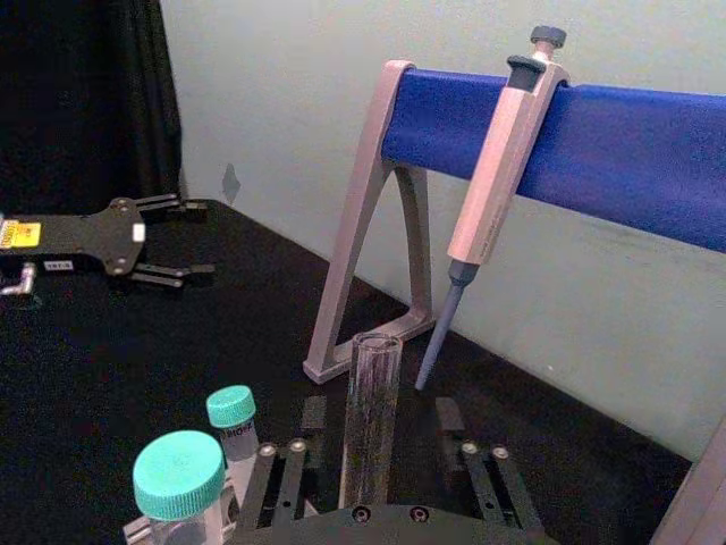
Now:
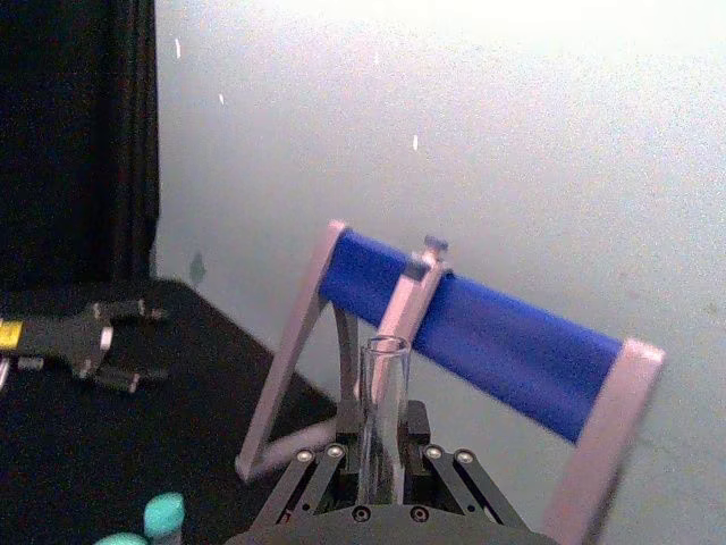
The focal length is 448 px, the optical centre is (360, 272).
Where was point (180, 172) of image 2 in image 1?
[197, 74]
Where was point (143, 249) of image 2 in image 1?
[171, 170]
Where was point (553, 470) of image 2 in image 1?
[685, 339]
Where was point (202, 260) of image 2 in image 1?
[235, 173]
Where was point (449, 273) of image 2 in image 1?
[563, 86]
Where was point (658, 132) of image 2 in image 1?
out of view
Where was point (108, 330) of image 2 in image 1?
[140, 225]
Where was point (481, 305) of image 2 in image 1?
[618, 115]
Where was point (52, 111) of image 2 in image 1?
[46, 16]
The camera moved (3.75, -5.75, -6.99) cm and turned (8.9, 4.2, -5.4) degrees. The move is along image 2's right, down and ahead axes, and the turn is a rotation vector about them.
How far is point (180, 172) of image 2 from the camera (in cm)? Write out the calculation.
Same point in image 1: (197, 74)
Lens distortion: small
Without the rotation = (197, 74) rotated by (-8.9, -4.2, 5.4) degrees = (185, 133)
Shift in y = 133 - 172 = -39 px
Pixels from centre = 133 - 272 = -139 px
Depth = (focal length · move down - pixels from centre · move ahead) / shift = (448 · (-5.75) - (-139) · (-6.99)) / (-39) = (-2576 - 971.61) / (-39) = -3547.61 / (-39) = 91.0 cm
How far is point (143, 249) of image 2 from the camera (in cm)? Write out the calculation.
Same point in image 1: (171, 170)
Lens distortion: small
Without the rotation = (171, 170) rotated by (-8.9, -4.2, 5.4) degrees = (144, 220)
Shift in y = 220 - 249 = -29 px
Pixels from centre = 220 - 272 = -52 px
Depth = (focal length · move down - pixels from centre · move ahead) / shift = (448 · (-5.75) - (-52) · (-6.99)) / (-29) = (-2576 - 363.48) / (-29) = -2939.48 / (-29) = 101.4 cm
